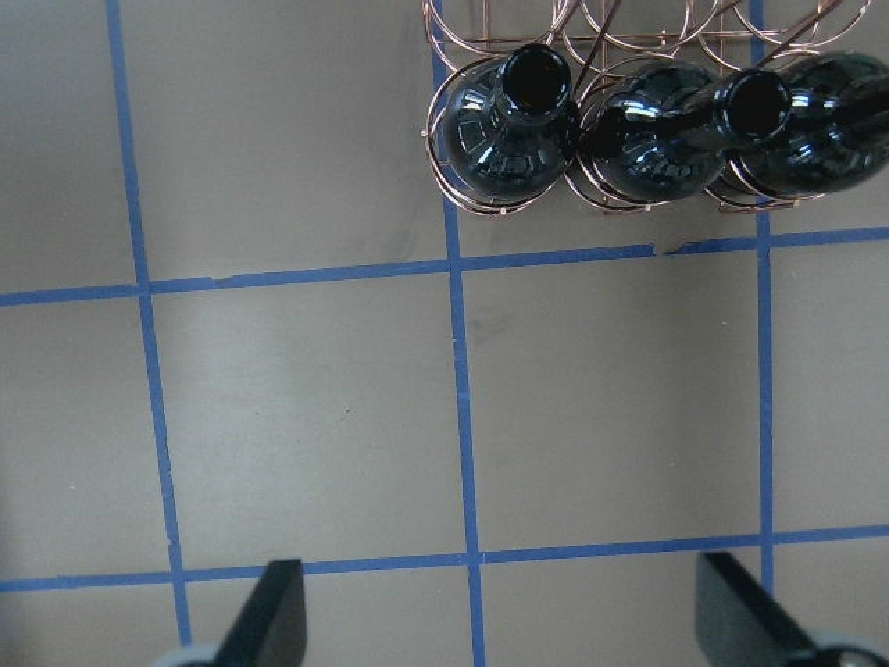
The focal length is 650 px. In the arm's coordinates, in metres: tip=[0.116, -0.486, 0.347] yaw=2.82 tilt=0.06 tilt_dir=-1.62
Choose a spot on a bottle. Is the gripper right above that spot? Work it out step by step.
Bottle: at (510, 124)
Spot straight below the gripper: (471, 382)
Offset right in the image ~ 0.019 m
Offset up in the image ~ 0.151 m
Image right, in the arm's axes = (cos(yaw), sin(yaw)) = (cos(2.82), sin(2.82)) = (-0.949, 0.316)
Image up, in the arm's axes = (-sin(yaw), cos(yaw)) = (-0.316, -0.949)
Move = offset right * image right + offset up * image up = 0.019 * (-0.949, 0.316) + 0.151 * (-0.316, -0.949) = (-0.066, -0.137) m
Target = tip + move = (0.116, -0.486) + (-0.066, -0.137) = (0.050, -0.623) m
Length of the move = sqrt((-0.066)**2 + (-0.137)**2) = 0.152 m
Lined up (within 0.02 m)? 0.152 >= 0.02, so no
